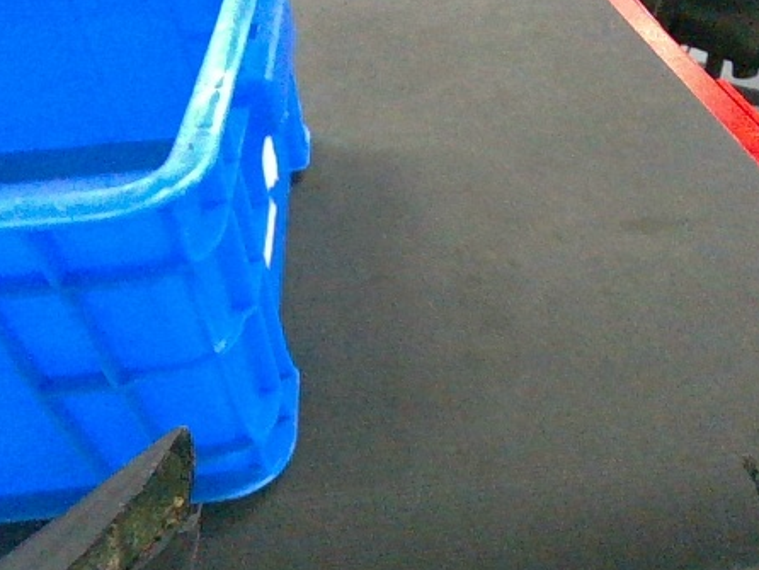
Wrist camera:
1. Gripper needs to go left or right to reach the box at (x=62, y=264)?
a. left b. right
a
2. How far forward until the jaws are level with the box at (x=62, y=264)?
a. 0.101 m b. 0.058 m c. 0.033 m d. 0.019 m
a
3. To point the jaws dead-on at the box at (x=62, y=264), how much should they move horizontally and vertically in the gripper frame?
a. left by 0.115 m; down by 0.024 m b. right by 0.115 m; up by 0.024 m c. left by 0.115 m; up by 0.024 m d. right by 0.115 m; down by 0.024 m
a
